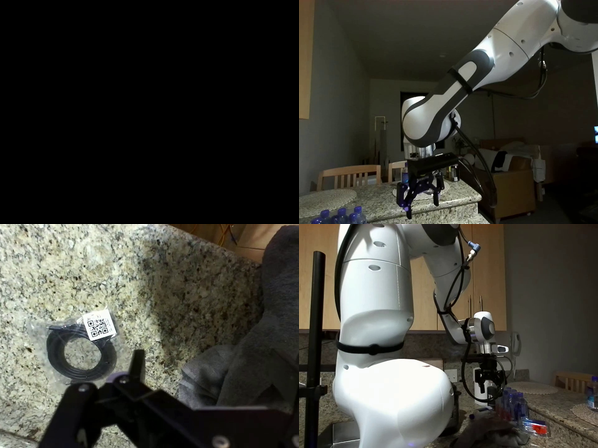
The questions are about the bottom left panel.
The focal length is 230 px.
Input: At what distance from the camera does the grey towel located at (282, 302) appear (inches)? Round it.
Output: 13 in
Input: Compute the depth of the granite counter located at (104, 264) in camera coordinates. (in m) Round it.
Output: 0.41 m
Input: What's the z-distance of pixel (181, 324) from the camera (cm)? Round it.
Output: 44 cm
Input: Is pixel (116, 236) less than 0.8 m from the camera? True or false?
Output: true
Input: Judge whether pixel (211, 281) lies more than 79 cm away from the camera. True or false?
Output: false
